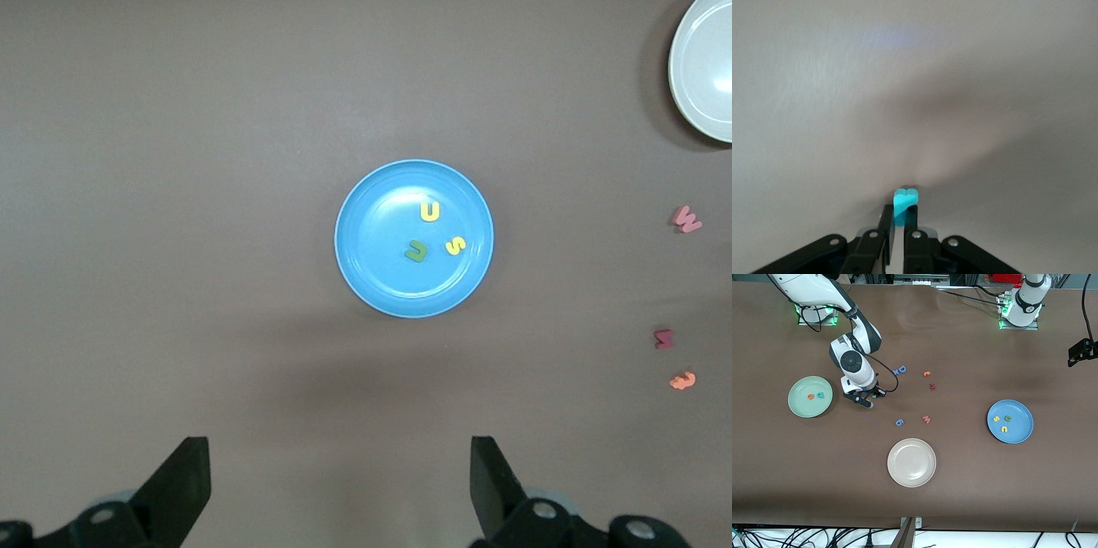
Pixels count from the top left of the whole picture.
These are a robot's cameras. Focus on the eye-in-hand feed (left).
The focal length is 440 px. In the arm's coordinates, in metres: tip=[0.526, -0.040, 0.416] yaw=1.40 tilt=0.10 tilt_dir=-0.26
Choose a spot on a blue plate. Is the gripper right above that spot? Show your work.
Blue plate: at (379, 256)
Spot straight below the gripper: (364, 268)
Error right in the image ≈ 0.020 m
Error up in the image ≈ 0.016 m
Image right, in the arm's axes = (cos(yaw), sin(yaw)) = (cos(1.40), sin(1.40)) = (0.170, 0.985)
Image up, in the arm's axes = (-sin(yaw), cos(yaw)) = (-0.985, 0.170)
Move = error right × image right + error up × image up = 0.020 × (0.170, 0.985) + 0.016 × (-0.985, 0.170) = (-0.012, 0.022) m
Target = tip + move = (0.526, -0.040) + (-0.012, 0.022) = (0.514, -0.018) m
Length of the move = √((-0.012)² + 0.022²) = 0.025 m
Lined up (within 0.02 m)? 0.025 ≥ 0.02, so no
